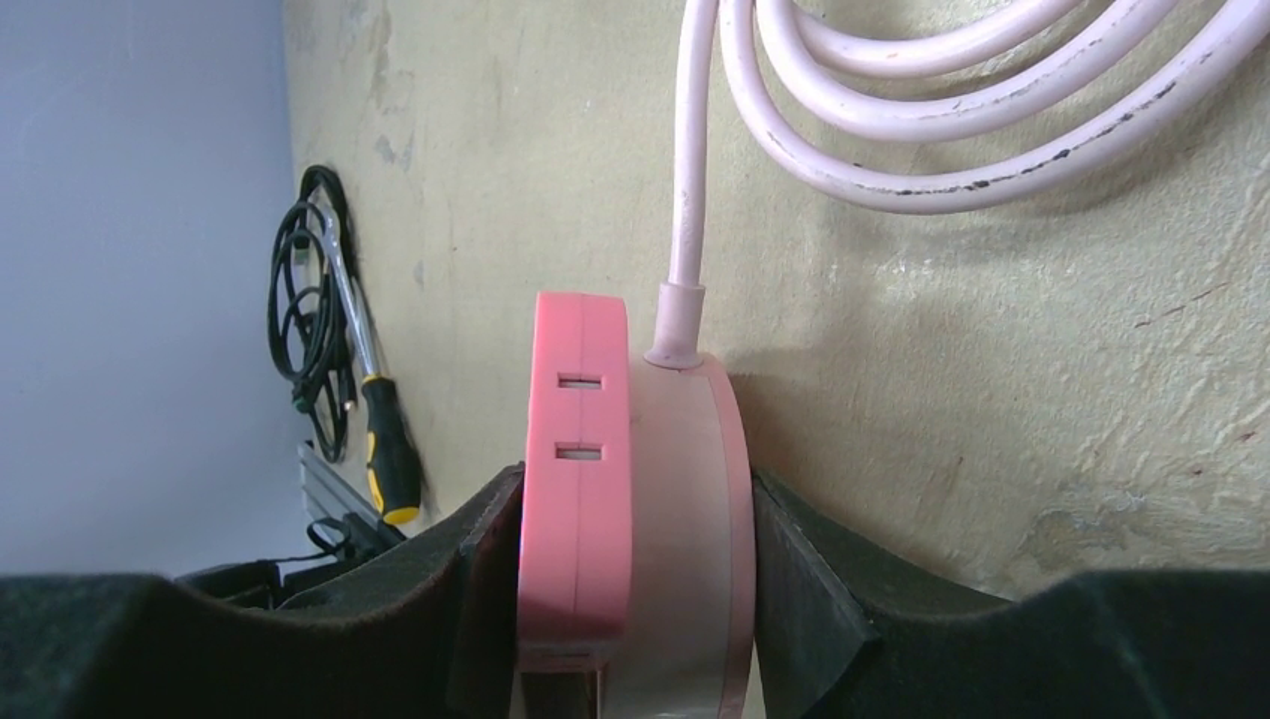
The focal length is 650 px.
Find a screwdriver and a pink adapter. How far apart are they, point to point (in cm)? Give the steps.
Screwdriver: at (394, 463), depth ≈ 39.6 cm
Pink adapter: at (575, 520), depth ≈ 9.6 cm
Gap in the image plane ≈ 14.8 cm
Depth gap = 39.6 - 9.6 = 30.0 cm
Straight-line distance = √(gap in the image plane² + depth gap²) = √(14.8² + 30.0²) = 33.5 cm
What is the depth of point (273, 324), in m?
0.603
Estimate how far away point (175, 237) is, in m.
0.598
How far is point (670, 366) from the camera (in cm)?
13.6
